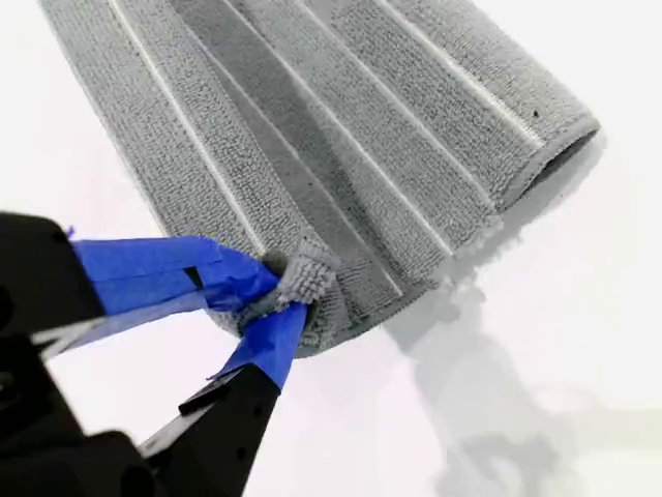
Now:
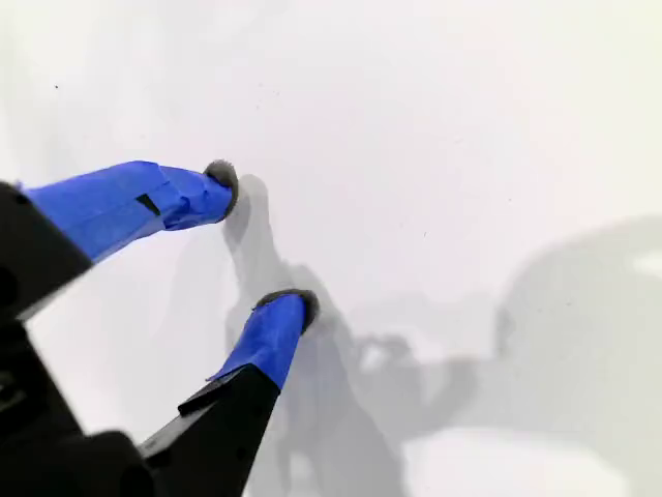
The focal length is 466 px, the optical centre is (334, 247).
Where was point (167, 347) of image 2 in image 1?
[415, 476]
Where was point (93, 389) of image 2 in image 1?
out of view
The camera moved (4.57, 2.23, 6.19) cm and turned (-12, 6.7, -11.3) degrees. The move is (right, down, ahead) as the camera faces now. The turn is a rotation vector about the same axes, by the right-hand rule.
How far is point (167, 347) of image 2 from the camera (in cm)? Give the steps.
Same point in image 1: (415, 476)
Lens distortion: small
Without the rotation = (415, 476) rotated by (12, -6.7, 11.3) degrees = (323, 369)
Disparity in x = 323 - 167 = 156 px
Pixels from centre = 323 - 334 = -11 px
Depth = (focal length * move right - pixels from centre * move ahead) / disparity = (466 * 4.57 - (-11) * 6.19) / 156 = (2129.62 - (-68.09)) / 156 = 2197.71 / 156 = 14.1 cm
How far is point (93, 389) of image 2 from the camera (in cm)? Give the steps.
Same point in image 1: out of view, so can't triangulate
Estimated depth ~ 16.2 cm
